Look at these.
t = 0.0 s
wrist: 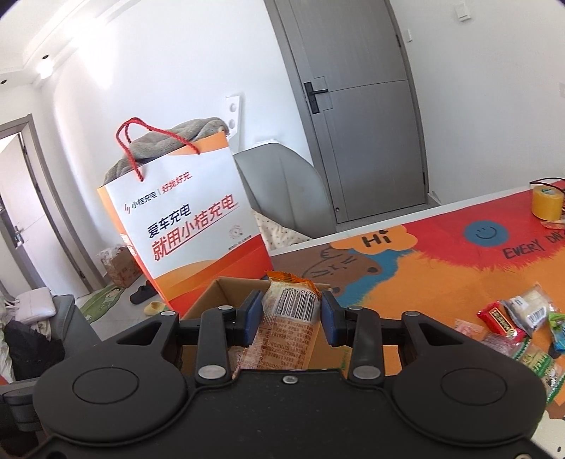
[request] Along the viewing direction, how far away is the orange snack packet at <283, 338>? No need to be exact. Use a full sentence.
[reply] The orange snack packet at <283, 338> sits 12 cm from the camera.
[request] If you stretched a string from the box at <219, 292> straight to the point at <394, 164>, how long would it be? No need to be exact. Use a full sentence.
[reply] The 3D distance between the box at <219, 292> and the point at <394, 164> comes to 184 cm.
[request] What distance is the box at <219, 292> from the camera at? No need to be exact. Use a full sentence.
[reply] The distance from the camera to the box at <219, 292> comes out to 32 cm.
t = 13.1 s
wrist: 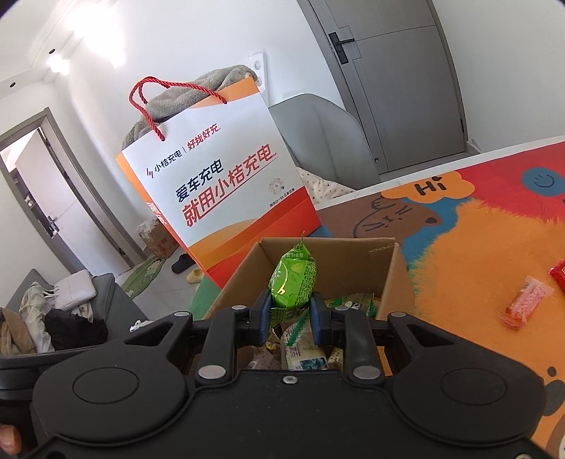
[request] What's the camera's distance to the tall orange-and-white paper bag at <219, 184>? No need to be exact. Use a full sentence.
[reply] In this image, the depth of the tall orange-and-white paper bag at <219, 184> is roughly 33 cm.
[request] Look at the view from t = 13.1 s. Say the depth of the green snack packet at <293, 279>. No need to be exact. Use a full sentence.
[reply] The distance between the lens and the green snack packet at <293, 279> is 14 cm.
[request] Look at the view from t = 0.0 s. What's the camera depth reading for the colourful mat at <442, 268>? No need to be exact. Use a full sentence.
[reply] From where the picture was taken, the colourful mat at <442, 268> is about 36 cm away.
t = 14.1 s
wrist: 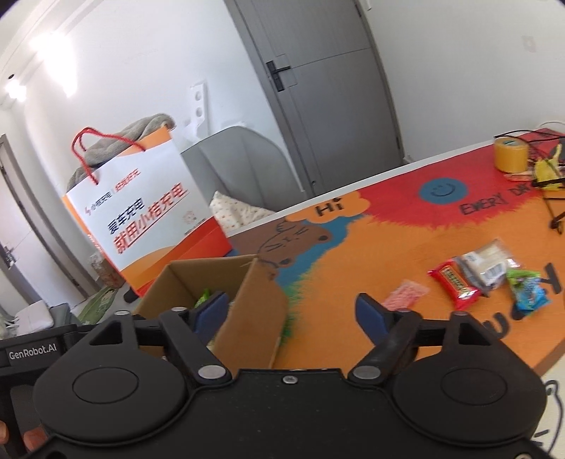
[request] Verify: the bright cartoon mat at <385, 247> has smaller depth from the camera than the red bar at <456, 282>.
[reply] no
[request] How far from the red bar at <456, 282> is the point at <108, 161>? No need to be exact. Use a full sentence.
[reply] The distance from the point at <108, 161> to the red bar at <456, 282> is 50 cm.
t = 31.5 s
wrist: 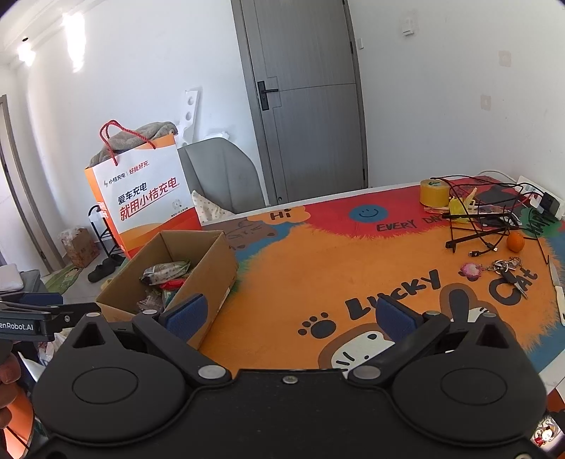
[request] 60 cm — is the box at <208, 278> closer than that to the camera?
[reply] yes
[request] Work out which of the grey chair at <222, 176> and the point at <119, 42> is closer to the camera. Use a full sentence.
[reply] Of the grey chair at <222, 176> and the point at <119, 42>, nearest the camera position is the grey chair at <222, 176>.
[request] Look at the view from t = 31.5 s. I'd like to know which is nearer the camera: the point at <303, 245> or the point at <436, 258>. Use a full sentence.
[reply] Of the point at <303, 245> and the point at <436, 258>, the one in front from the camera's view is the point at <436, 258>.
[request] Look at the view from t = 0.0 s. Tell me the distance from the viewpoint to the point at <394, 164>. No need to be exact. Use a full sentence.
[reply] Relative to the camera, the point at <394, 164> sits at a depth of 183 cm.
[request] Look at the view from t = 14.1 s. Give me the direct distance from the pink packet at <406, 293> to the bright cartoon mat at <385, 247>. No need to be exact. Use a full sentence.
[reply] The Euclidean distance from the pink packet at <406, 293> to the bright cartoon mat at <385, 247> measures 11 cm.
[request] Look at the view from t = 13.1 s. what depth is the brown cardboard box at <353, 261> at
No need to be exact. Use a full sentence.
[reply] From where the picture was taken, the brown cardboard box at <353, 261> is about 24 cm away.
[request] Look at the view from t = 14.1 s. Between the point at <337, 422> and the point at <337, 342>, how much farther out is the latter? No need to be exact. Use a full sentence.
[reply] The extra depth of the point at <337, 342> over the point at <337, 422> is 23 cm.
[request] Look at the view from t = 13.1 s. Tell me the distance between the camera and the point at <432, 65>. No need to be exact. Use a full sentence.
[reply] From the look of it, the point at <432, 65> is 133 cm from the camera.
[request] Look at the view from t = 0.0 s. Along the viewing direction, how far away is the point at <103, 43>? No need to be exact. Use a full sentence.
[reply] The point at <103, 43> has a depth from the camera of 133 cm.
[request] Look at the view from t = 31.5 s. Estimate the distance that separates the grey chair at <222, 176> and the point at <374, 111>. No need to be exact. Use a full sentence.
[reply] The actual distance between the grey chair at <222, 176> and the point at <374, 111> is close to 127 cm.
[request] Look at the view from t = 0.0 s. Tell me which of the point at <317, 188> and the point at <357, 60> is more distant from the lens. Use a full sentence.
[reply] From the camera's viewpoint, the farther of the point at <317, 188> and the point at <357, 60> is the point at <357, 60>.
